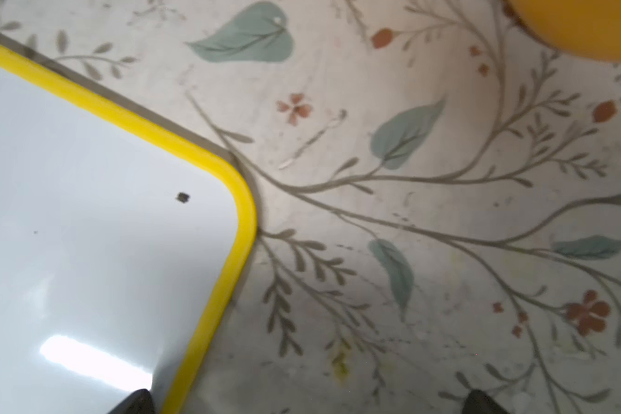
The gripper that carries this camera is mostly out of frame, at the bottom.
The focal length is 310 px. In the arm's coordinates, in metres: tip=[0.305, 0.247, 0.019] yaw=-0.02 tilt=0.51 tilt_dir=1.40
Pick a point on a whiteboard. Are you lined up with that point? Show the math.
Whiteboard: pixel (54, 266)
Where the gripper would land: (312, 393)
Gap right in the image ~ -0.084 m
Gap up in the image ~ 0.039 m
Image right, in the arm's axes = (cos(yaw), sin(yaw)) = (cos(-0.02), sin(-0.02)) = (1.000, -0.020)
Image up, in the arm's axes = (-sin(yaw), cos(yaw)) = (0.020, 1.000)
Move = gap right * image right + gap up * image up = -0.084 * (1.000, -0.020) + 0.039 * (0.020, 1.000) = (-0.083, 0.041) m
Target = tip + move = (0.305, 0.247) + (-0.083, 0.041) = (0.222, 0.288) m
Distance to move = sqrt((-0.083)**2 + 0.041**2) = 0.093 m
Lined up (within 0.02 m)? 0.093 >= 0.02, so no
